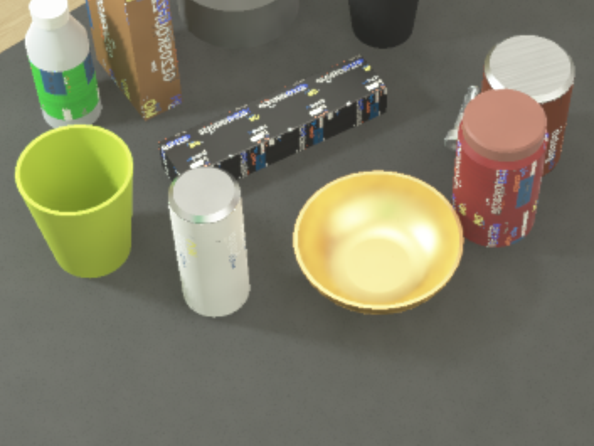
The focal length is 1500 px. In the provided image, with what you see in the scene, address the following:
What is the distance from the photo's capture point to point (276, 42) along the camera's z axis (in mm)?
1377

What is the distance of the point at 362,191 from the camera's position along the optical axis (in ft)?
4.065

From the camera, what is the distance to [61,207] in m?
1.238

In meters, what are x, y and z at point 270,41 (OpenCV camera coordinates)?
(-0.024, -0.166, 1.378)

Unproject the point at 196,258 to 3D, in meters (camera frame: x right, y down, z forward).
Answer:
(-0.075, 0.027, 1.134)

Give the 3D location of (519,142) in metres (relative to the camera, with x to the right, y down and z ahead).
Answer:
(0.169, -0.062, 1.136)

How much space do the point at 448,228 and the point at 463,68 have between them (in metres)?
0.204

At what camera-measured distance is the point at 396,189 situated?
1.236 meters

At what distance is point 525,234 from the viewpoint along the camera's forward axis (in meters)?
1.232

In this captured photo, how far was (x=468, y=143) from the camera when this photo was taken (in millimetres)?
1151

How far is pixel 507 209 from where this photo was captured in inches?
46.71

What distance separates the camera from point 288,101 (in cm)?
128.9

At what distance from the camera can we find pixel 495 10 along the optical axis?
1.395 meters
